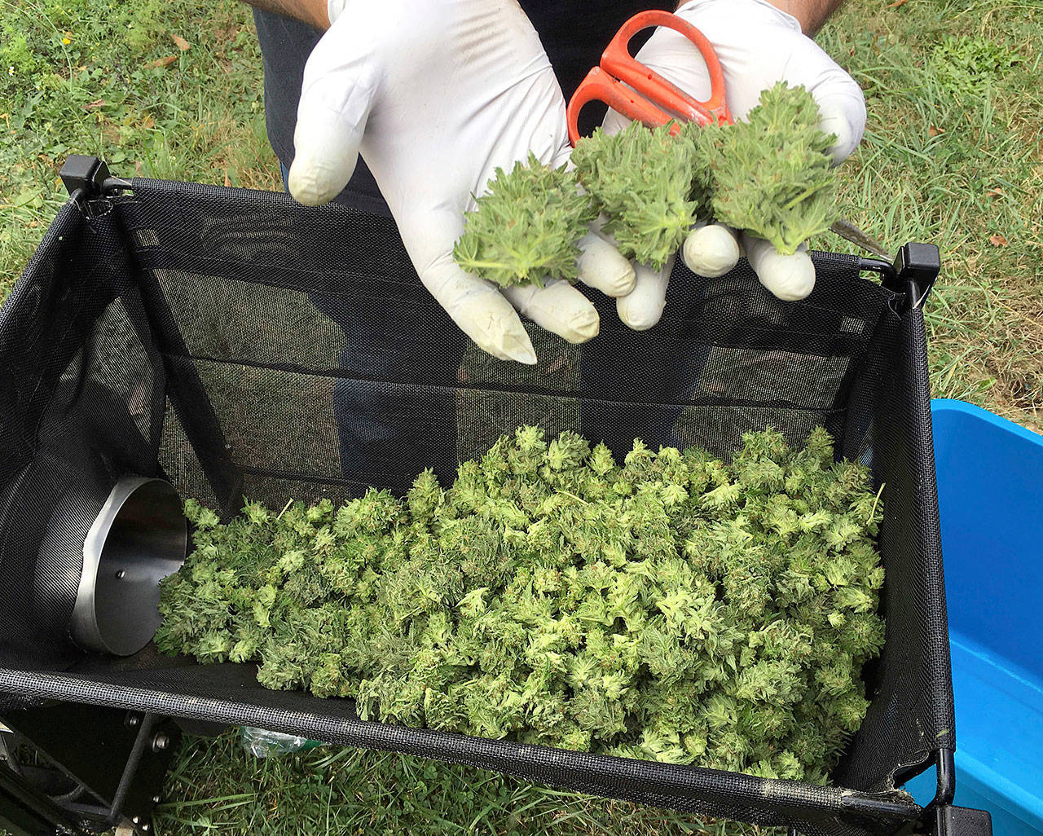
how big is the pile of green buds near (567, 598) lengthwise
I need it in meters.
0.52
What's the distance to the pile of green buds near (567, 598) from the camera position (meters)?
0.86
